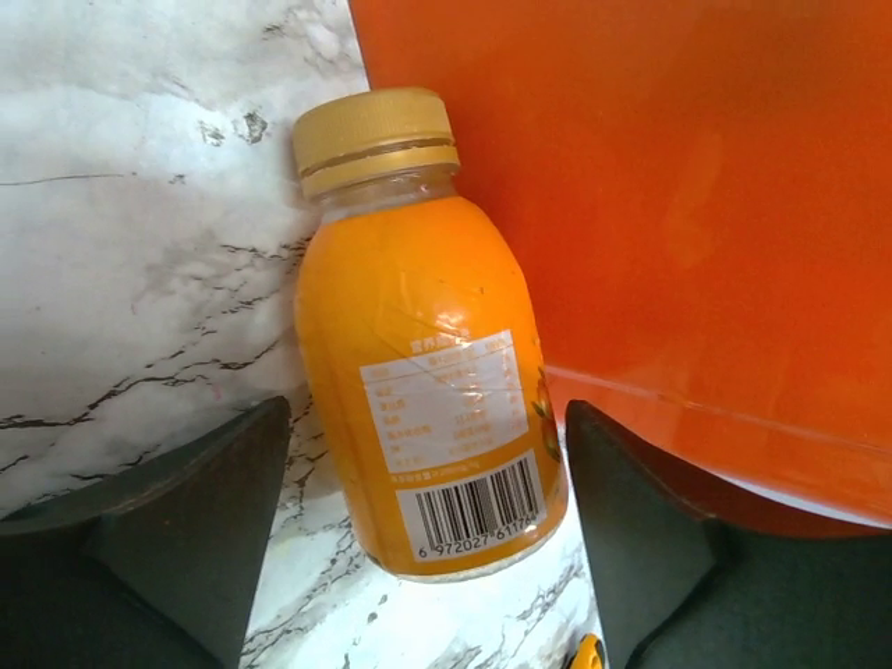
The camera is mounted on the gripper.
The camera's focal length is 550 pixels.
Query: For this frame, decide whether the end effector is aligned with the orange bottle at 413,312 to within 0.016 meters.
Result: nope
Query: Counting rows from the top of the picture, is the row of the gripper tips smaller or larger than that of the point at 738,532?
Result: smaller
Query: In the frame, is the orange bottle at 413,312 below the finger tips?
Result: nope
